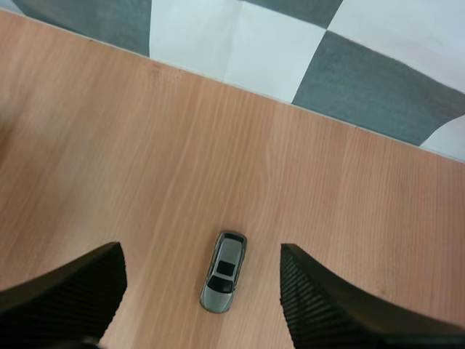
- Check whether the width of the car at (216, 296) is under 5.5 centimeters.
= yep
